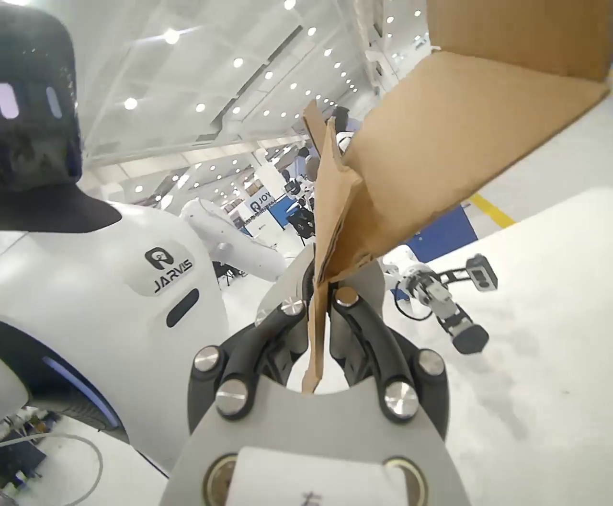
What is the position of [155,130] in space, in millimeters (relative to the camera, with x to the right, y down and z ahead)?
(-2880, -2073, 3980)

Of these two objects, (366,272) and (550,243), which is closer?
(366,272)

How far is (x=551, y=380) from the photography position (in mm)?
336

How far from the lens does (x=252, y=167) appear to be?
6.160 metres

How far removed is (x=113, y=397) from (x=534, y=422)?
1.852ft

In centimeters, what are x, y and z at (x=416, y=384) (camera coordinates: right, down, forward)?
(3.0, 4.1, 6.7)

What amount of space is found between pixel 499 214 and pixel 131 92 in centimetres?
482.1

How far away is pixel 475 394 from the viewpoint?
1.284 ft

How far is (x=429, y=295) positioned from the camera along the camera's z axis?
1.400ft

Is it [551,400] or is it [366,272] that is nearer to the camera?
[366,272]

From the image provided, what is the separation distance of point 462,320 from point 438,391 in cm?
42.1

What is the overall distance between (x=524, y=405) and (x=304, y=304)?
46.7cm

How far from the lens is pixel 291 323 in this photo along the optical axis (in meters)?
0.082

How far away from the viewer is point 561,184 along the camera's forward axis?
1.760m

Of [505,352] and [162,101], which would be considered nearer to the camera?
[505,352]

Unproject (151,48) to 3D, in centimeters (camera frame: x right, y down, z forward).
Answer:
(-218.1, -261.5, 279.3)

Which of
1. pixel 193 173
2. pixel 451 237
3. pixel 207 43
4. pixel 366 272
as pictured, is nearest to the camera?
pixel 366 272

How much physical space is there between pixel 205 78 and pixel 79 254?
484.1cm

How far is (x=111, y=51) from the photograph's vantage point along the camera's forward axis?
247.5 cm

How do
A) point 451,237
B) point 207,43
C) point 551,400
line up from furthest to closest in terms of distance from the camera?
point 207,43
point 451,237
point 551,400

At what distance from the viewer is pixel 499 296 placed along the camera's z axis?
514 mm

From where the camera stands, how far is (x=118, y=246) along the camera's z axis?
0.899 feet

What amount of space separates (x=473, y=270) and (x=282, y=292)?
0.448 meters
